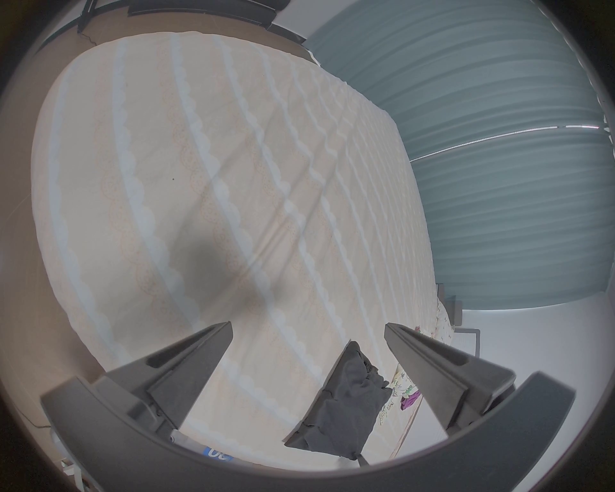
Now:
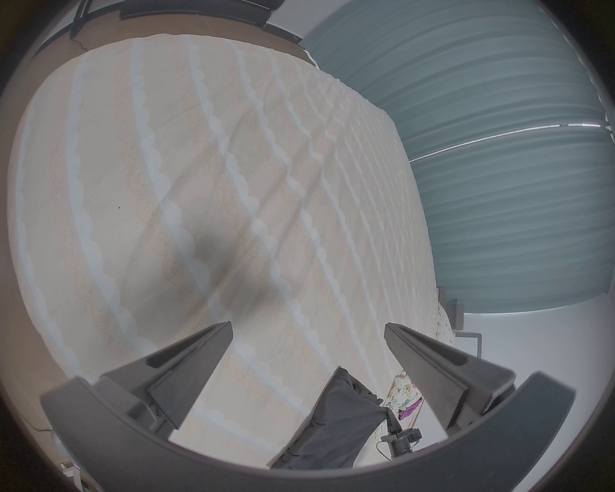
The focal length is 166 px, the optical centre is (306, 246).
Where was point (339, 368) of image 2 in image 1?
[351, 341]
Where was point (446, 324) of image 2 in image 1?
[445, 319]
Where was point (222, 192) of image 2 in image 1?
[261, 175]
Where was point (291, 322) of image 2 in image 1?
[314, 292]
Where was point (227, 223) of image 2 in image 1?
[266, 201]
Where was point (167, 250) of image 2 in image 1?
[217, 218]
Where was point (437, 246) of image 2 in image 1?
[435, 243]
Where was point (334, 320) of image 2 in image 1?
[348, 296]
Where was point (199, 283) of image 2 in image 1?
[243, 250]
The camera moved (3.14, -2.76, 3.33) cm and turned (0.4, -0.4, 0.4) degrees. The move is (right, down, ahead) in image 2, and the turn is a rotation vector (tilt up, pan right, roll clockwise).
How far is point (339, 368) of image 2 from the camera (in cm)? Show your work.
In image 1: (351, 341)
Lens distortion: too large to triangulate
Estimated depth ≈ 23.4 cm
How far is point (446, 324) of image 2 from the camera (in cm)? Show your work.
In image 1: (445, 319)
Lens distortion: too large to triangulate
Estimated depth ≈ 106.4 cm
